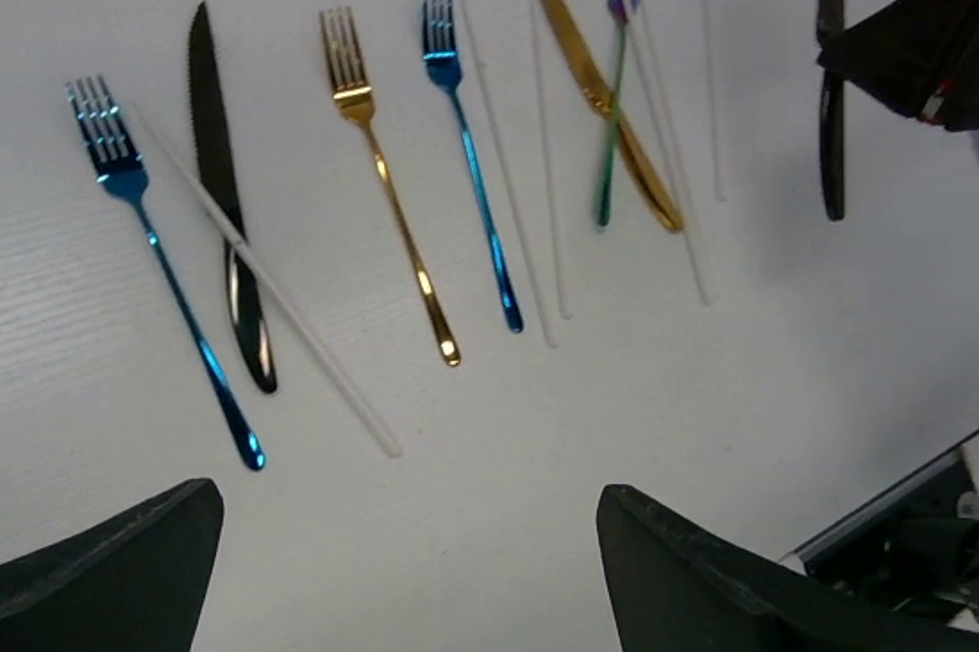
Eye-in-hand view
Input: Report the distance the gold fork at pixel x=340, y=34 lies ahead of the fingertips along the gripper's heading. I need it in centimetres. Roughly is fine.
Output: About 34cm along the axis.
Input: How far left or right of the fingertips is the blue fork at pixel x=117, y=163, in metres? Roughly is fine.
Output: Roughly 0.16m left for the blue fork at pixel x=117, y=163.
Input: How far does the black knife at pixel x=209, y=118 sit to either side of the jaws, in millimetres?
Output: 117mm left, more or less.
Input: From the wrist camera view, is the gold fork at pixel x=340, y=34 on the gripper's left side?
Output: Yes
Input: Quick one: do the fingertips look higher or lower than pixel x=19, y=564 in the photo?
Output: The fingertips are higher in the photo.
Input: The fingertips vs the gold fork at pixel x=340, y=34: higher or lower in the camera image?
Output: The fingertips are lower in the camera image.
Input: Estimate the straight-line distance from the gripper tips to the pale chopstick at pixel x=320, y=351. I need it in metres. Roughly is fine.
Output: The gap is 0.25m.
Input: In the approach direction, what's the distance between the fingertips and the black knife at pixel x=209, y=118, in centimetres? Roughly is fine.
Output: Around 28cm to go.
